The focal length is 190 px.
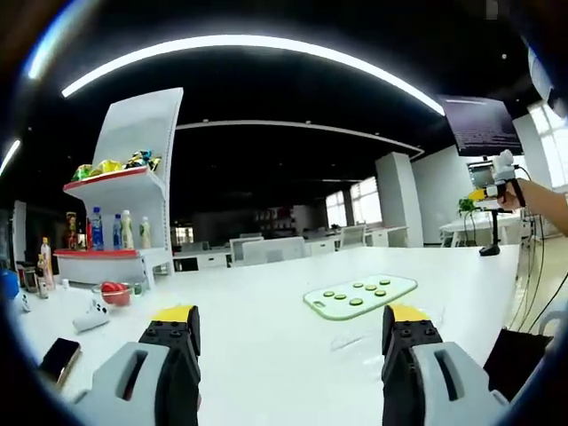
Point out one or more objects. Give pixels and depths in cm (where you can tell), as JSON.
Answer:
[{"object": "pale green rounded-rectangle cutting board", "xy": [359, 295], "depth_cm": 41.0}, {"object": "dark flat phone", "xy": [59, 357]}, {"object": "white display shelf", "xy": [124, 191]}, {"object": "clear bowl", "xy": [114, 295]}]

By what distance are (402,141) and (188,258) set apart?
491.3cm

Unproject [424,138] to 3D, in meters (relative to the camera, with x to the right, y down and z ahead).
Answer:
(3.338, -1.914, 3.451)

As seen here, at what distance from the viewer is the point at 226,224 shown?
413.9 centimetres

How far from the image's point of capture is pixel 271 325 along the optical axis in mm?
331

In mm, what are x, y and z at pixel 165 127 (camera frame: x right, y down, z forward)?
(-826, -594, 946)

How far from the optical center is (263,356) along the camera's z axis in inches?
8.78

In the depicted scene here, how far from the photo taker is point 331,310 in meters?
0.361

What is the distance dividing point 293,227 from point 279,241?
3.335m

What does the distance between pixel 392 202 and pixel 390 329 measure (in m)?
4.768

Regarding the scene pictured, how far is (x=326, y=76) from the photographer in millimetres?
2021

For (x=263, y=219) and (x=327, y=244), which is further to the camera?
(x=263, y=219)

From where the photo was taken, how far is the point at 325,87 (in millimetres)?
2239

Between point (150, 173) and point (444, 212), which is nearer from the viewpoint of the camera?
point (150, 173)

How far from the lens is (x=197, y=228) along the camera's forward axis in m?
3.910

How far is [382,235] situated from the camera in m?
3.050

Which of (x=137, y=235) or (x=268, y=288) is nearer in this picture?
(x=268, y=288)

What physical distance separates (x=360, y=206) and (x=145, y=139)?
556.5 centimetres
